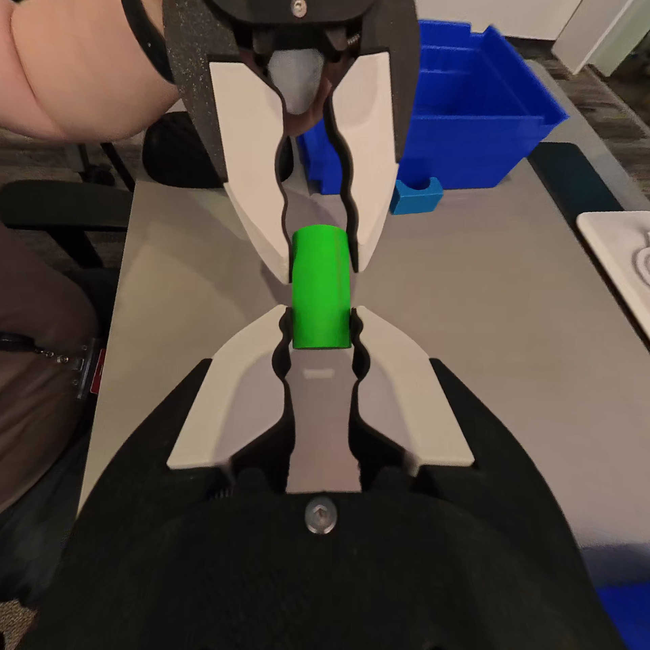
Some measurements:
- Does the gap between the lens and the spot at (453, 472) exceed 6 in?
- no
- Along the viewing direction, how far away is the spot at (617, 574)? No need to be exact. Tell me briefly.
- It's 9 in away.
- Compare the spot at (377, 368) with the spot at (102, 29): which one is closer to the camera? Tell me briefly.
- The nearer one is the spot at (377, 368).
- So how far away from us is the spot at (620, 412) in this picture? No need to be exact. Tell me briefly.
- Roughly 11 in.
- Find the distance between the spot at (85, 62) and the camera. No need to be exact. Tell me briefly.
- The spot at (85, 62) sits about 8 in away.
